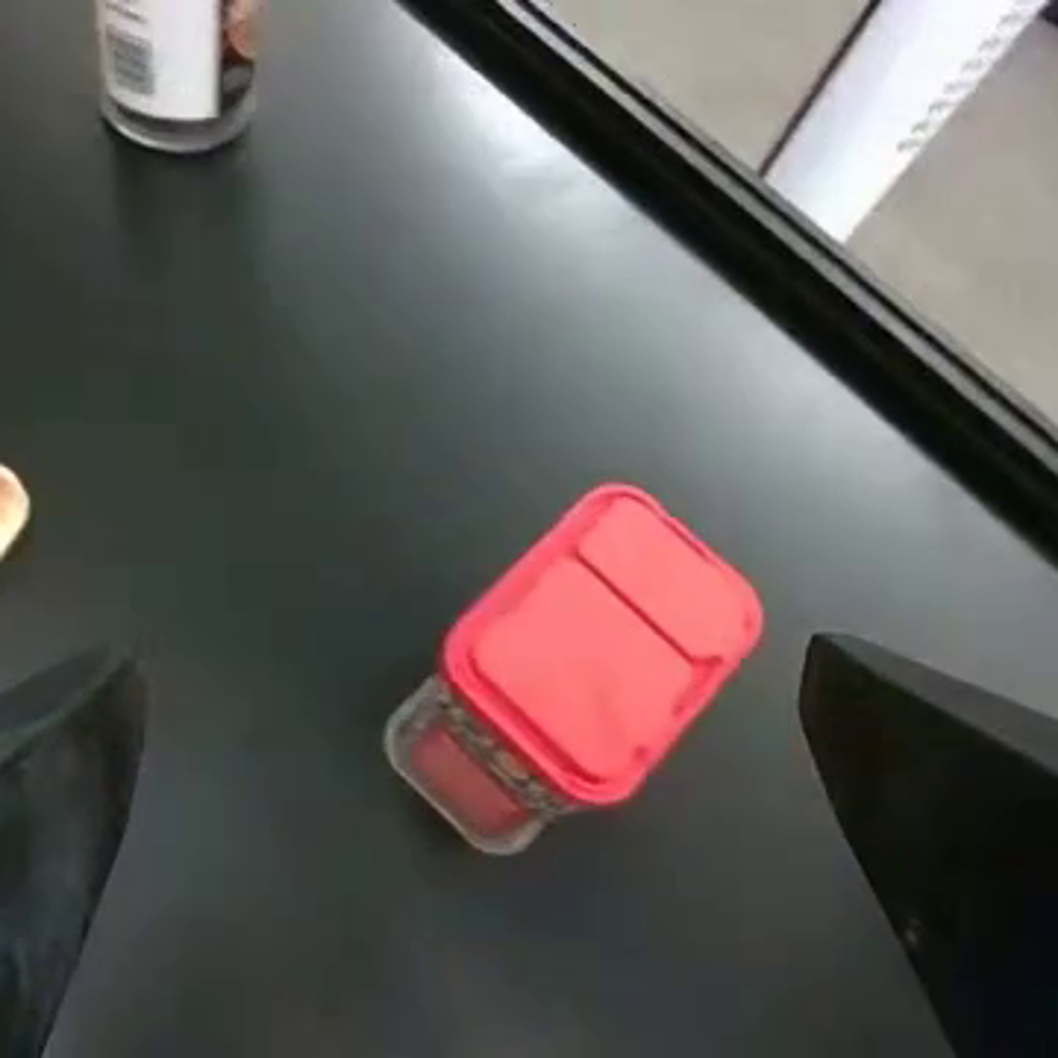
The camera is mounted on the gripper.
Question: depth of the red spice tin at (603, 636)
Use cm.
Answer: 20.0 centimeters

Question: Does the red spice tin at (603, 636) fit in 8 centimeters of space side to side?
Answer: Yes

